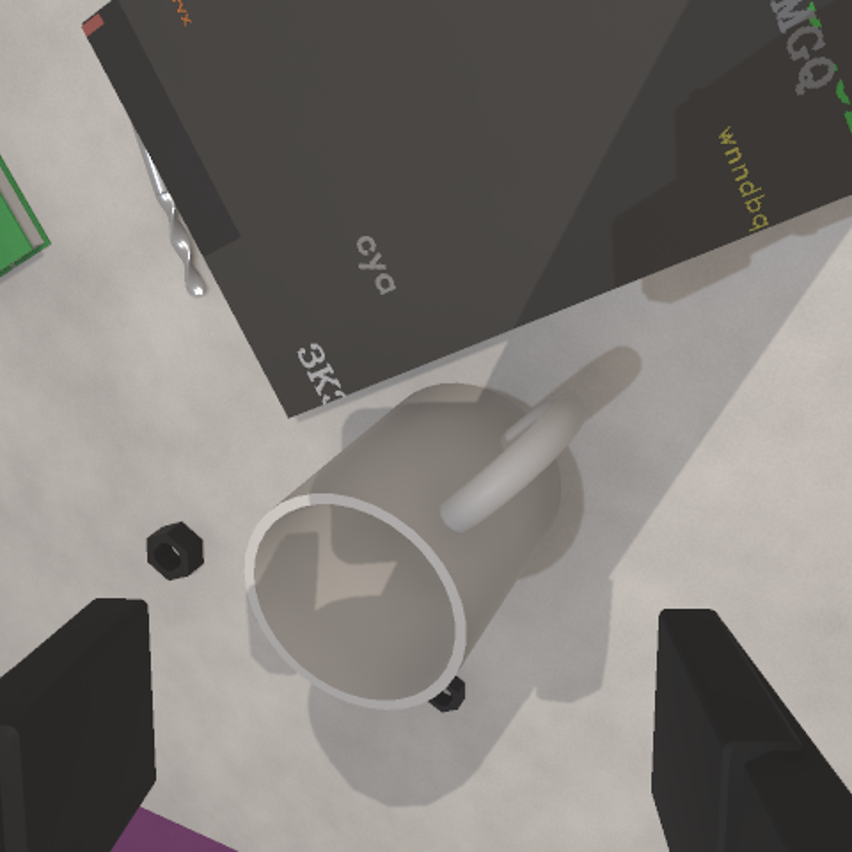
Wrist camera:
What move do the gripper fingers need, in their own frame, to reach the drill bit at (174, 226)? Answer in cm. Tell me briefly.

It needs 9.5 centimeters left, 6.3 centimeters up and 21.8 centimeters forward.

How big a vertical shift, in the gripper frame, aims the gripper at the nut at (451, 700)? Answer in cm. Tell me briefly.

Move 10.8 centimeters down.

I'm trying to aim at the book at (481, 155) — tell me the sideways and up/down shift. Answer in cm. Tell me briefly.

Move 0.8 centimeters right and 7.9 centimeters up.

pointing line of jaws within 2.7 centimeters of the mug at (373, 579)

no

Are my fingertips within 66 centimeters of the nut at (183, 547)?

yes

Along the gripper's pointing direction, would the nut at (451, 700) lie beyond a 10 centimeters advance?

yes

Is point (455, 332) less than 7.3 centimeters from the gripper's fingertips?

no

